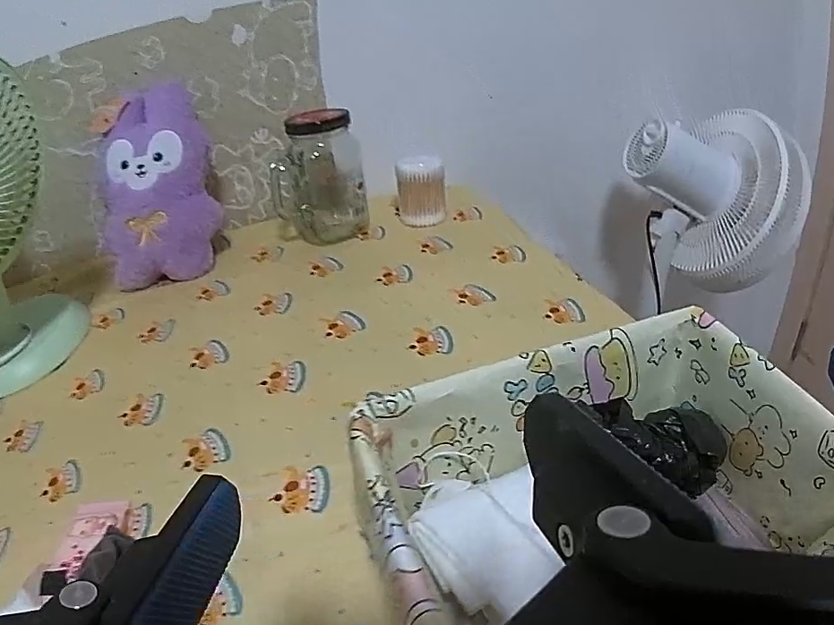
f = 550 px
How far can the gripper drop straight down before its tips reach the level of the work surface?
about 6.0 inches

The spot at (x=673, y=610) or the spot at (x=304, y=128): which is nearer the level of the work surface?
the spot at (x=304, y=128)

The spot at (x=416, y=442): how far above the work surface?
about 3.0 inches

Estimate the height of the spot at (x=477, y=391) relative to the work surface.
about 3.7 inches

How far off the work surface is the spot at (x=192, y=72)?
about 8.3 inches

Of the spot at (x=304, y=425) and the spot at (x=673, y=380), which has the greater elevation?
the spot at (x=673, y=380)

